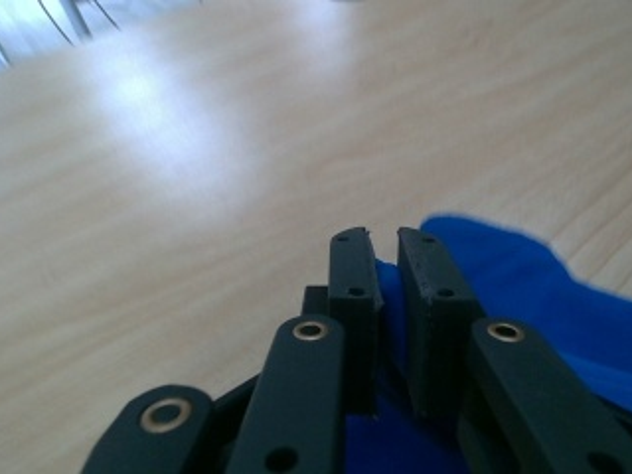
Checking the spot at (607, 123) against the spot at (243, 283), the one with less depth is the spot at (243, 283).
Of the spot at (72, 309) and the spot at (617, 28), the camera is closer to the spot at (72, 309).
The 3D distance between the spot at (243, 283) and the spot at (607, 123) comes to 18.4 centimetres.
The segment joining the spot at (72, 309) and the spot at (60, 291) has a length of 1.1 centimetres.
